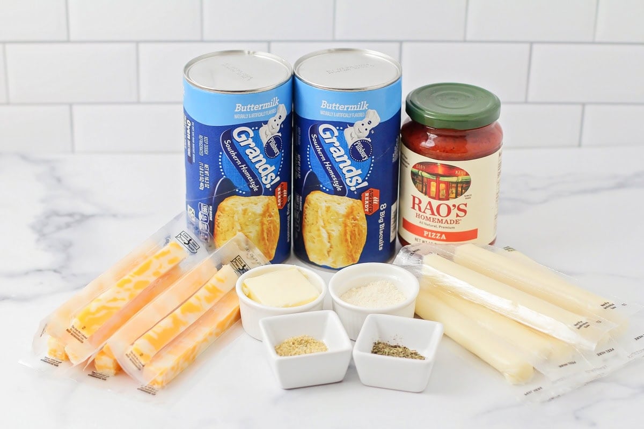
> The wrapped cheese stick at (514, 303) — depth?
0.89 m
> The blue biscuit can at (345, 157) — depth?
0.93 m
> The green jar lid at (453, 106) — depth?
0.94 m
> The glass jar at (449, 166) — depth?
0.94 m
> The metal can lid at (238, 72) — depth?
0.94 m
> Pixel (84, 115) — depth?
1.14 m
